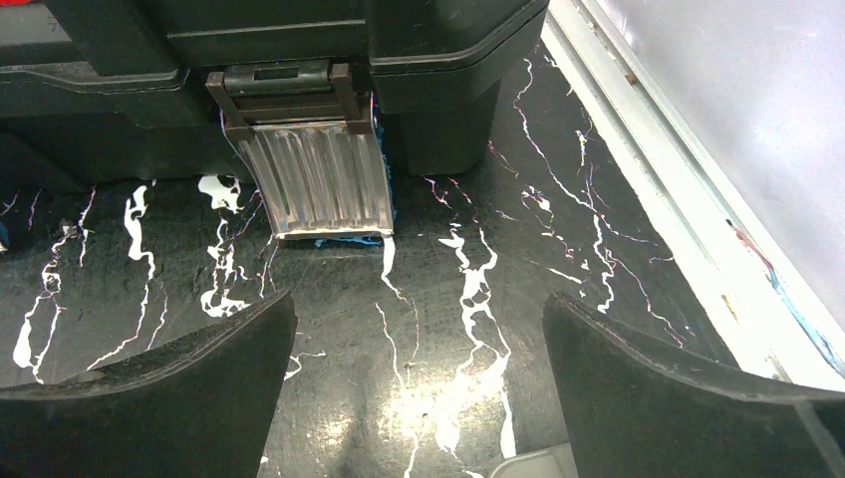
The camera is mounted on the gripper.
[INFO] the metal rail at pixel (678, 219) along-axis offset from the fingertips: 9 centimetres
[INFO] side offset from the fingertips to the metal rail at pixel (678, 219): 15 centimetres right
